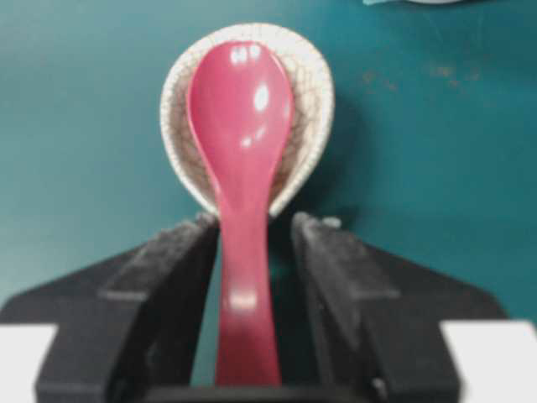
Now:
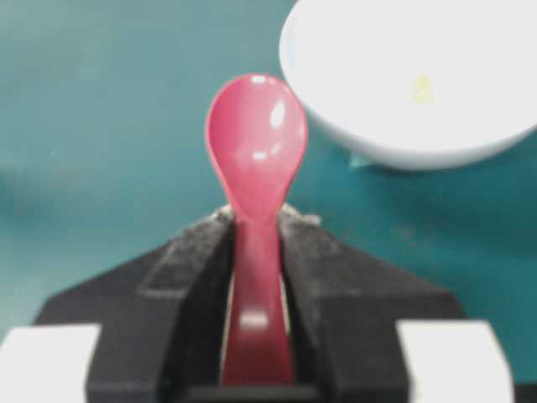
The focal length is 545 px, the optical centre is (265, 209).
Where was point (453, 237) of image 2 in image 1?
[505, 72]
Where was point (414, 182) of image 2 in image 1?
[449, 16]
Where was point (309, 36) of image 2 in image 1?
out of view
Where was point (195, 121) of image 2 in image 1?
out of view
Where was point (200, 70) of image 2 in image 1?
out of view
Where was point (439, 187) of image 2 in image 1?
[480, 20]
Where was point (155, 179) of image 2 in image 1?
[119, 35]
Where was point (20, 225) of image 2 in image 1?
out of view
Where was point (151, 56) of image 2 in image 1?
out of view
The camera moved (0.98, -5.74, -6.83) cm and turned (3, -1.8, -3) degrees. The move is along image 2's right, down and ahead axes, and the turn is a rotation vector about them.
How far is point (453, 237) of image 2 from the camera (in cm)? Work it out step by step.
Match in image 1: (505, 72)
Lens distortion: small
Corrected for the turn = (505, 72) rotated by (-3, 1.8, 3) degrees = (529, 113)
Parallax in y = 113 − 237 = -124 px
Pixels from centre = 113 − 209 = -96 px
Depth = (focal length × move down − pixels from centre × move ahead) / parallax = (545 × (-5.74) − (-96) × (-6.83)) / (-124) = (-3128.3 − 655.68) / (-124) = -3783.98 / (-124) = 30.5 cm
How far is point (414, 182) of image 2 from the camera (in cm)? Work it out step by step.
Match in image 1: (449, 16)
Lens distortion: small
Corrected for the turn = (449, 16) rotated by (-3, 1.8, 3) degrees = (474, 56)
Parallax in y = 56 − 182 = -126 px
Pixels from centre = 56 − 209 = -153 px
Depth = (focal length × move down − pixels from centre × move ahead) / parallax = (545 × (-5.74) − (-153) × (-6.83)) / (-126) = (-3128.3 − 1044.99) / (-126) = -4173.29 / (-126) = 33.1 cm
